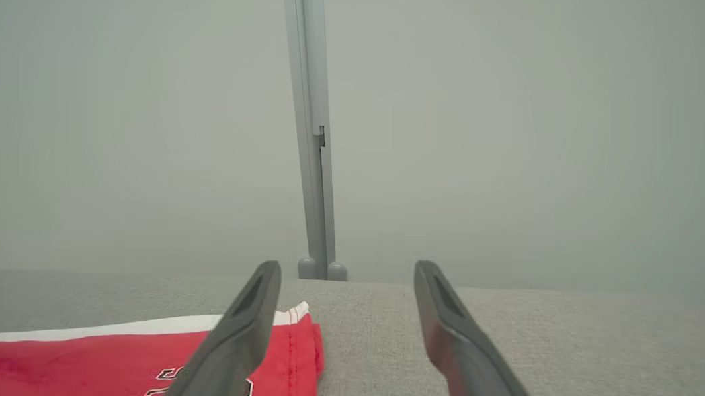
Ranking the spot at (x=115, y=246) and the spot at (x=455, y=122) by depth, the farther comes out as the spot at (x=115, y=246).
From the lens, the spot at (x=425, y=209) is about 61 cm away.
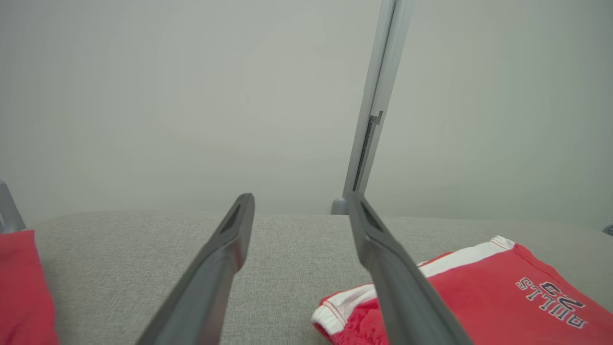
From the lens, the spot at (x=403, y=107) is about 60 cm away.
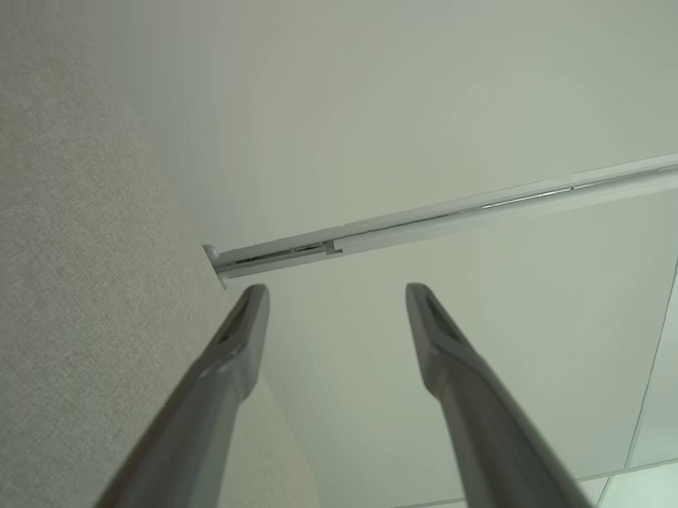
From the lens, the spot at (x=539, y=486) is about 5 cm away.
